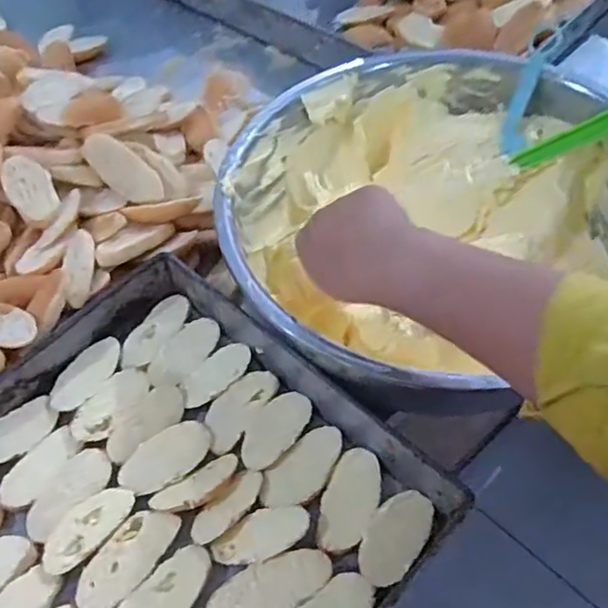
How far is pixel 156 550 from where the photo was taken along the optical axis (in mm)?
472

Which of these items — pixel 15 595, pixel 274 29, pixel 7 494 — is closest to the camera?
pixel 15 595

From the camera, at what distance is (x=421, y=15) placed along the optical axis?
2.910 ft

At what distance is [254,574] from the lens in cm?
46.1

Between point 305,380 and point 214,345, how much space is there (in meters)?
0.11

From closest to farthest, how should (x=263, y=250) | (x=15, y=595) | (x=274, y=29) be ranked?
(x=15, y=595)
(x=263, y=250)
(x=274, y=29)

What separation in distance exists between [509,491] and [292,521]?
756 mm

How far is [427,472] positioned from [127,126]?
0.50 meters

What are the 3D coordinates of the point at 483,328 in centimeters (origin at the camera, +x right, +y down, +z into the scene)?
(10.7, 1.7, 38.1)

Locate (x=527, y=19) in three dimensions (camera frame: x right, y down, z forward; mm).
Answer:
(276, -352, 838)

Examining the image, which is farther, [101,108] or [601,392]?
[101,108]

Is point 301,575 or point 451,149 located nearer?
point 301,575

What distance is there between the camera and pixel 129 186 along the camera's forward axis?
64.4 cm

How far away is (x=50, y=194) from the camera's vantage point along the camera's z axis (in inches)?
24.81

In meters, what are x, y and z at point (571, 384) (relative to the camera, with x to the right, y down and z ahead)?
(0.135, 0.044, 0.324)

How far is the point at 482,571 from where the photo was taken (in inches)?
44.31

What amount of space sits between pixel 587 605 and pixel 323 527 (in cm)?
78.7

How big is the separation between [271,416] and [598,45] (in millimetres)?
733

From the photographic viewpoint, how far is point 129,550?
470mm

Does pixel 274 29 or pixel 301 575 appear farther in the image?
pixel 274 29

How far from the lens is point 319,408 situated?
0.55 m

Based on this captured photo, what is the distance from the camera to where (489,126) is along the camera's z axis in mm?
642

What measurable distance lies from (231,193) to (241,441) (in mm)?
219
